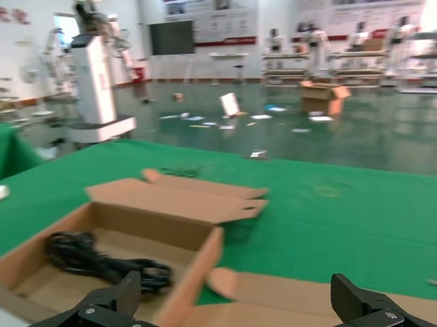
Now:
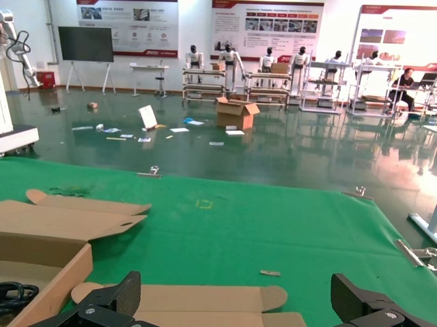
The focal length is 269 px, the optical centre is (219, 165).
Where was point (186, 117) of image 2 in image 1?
[267, 104]
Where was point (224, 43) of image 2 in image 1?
[308, 23]
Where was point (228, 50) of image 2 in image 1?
[311, 30]
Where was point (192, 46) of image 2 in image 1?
[273, 30]
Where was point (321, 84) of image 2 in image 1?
[428, 60]
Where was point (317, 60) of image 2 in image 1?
[422, 30]
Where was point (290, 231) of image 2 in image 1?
out of view
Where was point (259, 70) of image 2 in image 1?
[348, 49]
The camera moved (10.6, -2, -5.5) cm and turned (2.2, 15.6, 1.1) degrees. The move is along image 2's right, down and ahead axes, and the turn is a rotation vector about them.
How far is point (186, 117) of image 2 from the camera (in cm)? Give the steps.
Match in image 1: (267, 104)
Lens distortion: small
With the camera's turn undone = (267, 104) rotated by (-2.2, -15.6, -1.1) degrees = (192, 115)
Parallax in x = 192 - 186 = 6 px, too small to triangulate
Estimated depth ≈ 480.1 cm
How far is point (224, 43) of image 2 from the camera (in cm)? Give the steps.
Match in image 1: (308, 23)
Lens distortion: small
With the camera's turn undone = (308, 23) rotated by (-2.2, -15.6, -1.1) degrees = (228, 41)
Parallax in x = 228 - 224 = 4 px, too small to triangulate
Estimated depth ≈ 592.4 cm
